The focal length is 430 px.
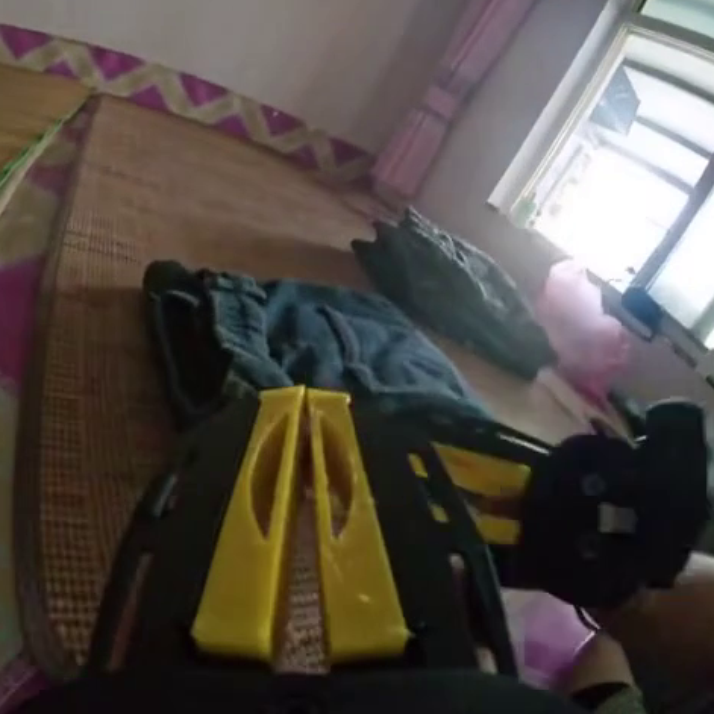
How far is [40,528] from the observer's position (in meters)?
0.185

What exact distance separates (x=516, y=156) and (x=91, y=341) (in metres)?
1.819

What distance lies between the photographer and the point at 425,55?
6.369 ft

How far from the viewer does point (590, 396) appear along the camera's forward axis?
3.729ft

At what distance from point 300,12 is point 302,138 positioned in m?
0.616

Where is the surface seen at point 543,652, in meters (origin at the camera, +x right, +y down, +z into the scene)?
(0.176, 0.262, 0.315)

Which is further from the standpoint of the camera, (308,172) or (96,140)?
(308,172)

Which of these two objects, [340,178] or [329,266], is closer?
[329,266]

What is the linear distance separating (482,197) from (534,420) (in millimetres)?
1339

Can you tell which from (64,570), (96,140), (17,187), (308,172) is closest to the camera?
(64,570)

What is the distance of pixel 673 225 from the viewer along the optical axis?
1.268 metres

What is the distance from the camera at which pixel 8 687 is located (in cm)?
12.0

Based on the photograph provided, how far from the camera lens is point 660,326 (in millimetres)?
1298

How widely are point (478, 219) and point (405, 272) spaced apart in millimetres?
1166

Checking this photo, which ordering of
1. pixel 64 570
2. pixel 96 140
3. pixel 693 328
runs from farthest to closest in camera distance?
pixel 693 328 > pixel 96 140 > pixel 64 570

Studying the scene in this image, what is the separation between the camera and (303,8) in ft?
5.176

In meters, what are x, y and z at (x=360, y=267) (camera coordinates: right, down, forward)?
(0.008, -0.189, 0.908)

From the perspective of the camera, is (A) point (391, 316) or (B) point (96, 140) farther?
(B) point (96, 140)

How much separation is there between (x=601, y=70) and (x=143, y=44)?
189.3 centimetres

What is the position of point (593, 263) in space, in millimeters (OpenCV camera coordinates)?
(915, -369, 1523)

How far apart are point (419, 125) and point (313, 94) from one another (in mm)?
526

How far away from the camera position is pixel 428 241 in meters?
0.772

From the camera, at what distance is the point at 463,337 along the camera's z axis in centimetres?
79.1
